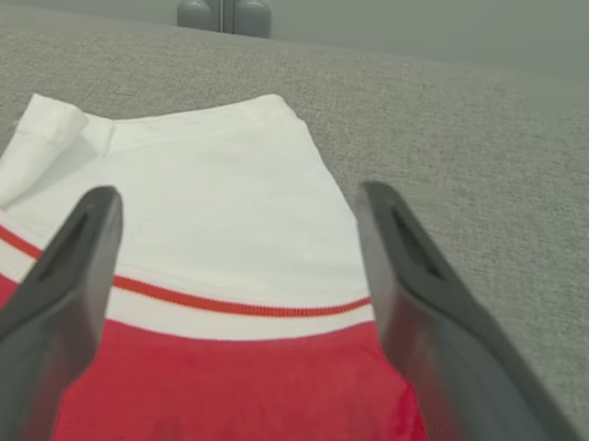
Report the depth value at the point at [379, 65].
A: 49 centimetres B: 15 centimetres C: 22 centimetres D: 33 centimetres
D: 33 centimetres

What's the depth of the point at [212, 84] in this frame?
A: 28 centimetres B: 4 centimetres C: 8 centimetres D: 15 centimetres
A: 28 centimetres

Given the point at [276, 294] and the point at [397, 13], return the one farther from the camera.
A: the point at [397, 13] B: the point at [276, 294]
A: the point at [397, 13]

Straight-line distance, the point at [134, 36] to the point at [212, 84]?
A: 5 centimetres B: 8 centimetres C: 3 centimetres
B: 8 centimetres

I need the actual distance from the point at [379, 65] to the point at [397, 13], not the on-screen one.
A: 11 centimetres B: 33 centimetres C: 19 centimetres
B: 33 centimetres

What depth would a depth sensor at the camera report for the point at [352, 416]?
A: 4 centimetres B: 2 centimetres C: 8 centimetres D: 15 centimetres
D: 15 centimetres

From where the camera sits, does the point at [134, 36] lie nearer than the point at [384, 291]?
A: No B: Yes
A: No

